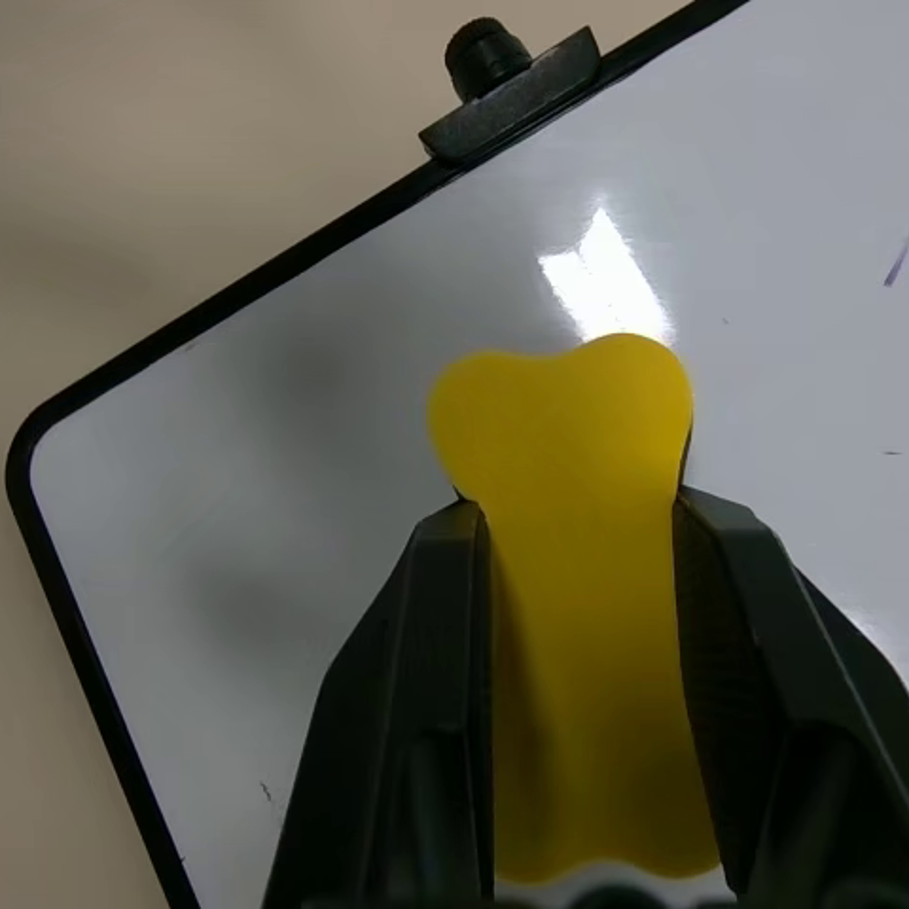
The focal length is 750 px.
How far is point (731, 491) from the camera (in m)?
0.110
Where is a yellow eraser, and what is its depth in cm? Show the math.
Pixel: (563, 436)
Endpoints: (557, 354), (586, 866)
Apparent size = √((586 - 557)² + (866 - 354)²) = 513 px
Physical size ≈ 6.4 cm
Distance = focal length × physical size / apparent size = 750 × 6.4 / 513 = 9.4 cm
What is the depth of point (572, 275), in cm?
11.7
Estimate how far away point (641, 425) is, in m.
0.097
